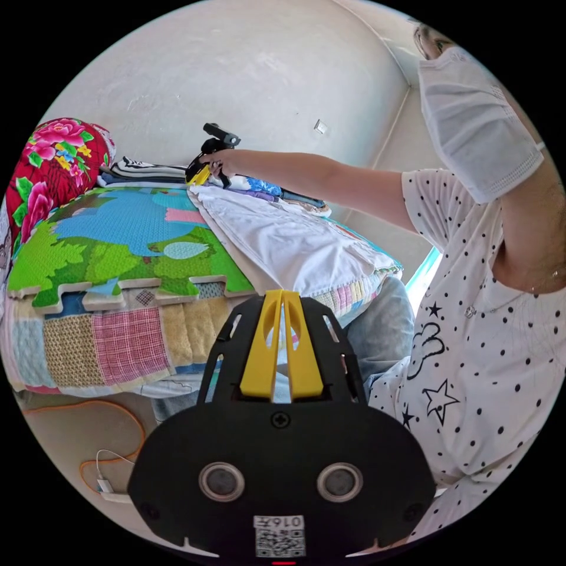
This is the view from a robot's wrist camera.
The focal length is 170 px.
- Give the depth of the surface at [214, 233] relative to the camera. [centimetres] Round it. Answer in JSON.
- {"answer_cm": 29}
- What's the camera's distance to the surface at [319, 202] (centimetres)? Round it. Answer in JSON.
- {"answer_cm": 108}
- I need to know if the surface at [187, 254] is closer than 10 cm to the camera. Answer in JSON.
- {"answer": false}
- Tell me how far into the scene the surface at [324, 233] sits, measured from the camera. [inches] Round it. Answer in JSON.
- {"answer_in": 25}
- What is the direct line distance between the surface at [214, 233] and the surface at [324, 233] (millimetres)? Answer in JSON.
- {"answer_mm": 455}
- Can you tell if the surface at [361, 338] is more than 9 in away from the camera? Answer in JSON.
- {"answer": true}
